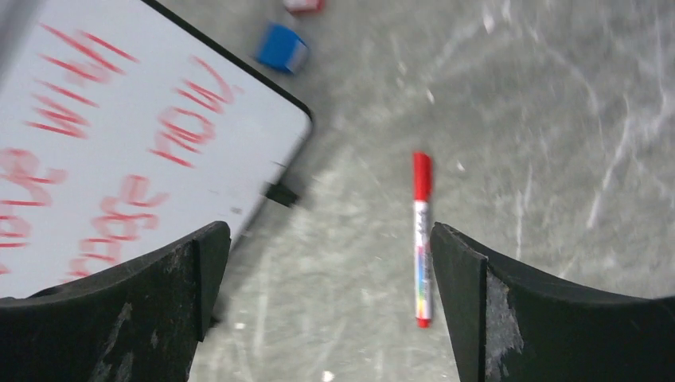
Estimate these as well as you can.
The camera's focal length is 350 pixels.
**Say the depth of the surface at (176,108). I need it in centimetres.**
Depth: 27.0 centimetres.

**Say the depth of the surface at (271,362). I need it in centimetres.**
Depth: 33.3 centimetres.

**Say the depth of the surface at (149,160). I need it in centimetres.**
Depth: 27.9 centimetres.

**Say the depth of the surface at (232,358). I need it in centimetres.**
Depth: 35.3 centimetres.

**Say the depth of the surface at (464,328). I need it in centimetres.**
Depth: 10.8 centimetres.

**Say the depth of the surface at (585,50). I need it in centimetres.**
Depth: 25.5 centimetres.

